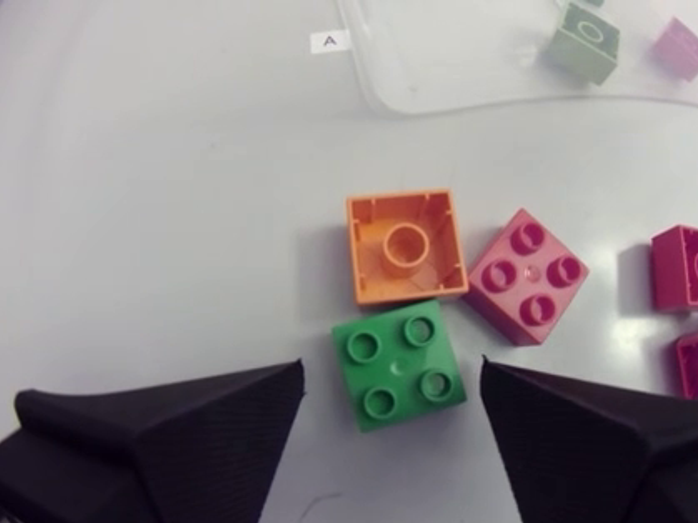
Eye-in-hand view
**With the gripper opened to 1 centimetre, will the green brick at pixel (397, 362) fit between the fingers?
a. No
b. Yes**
a.

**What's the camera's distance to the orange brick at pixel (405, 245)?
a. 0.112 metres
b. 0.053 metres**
a.

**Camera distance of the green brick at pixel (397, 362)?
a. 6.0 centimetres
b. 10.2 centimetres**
b.

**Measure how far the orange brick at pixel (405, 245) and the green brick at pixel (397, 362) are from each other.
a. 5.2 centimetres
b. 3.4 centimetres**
b.

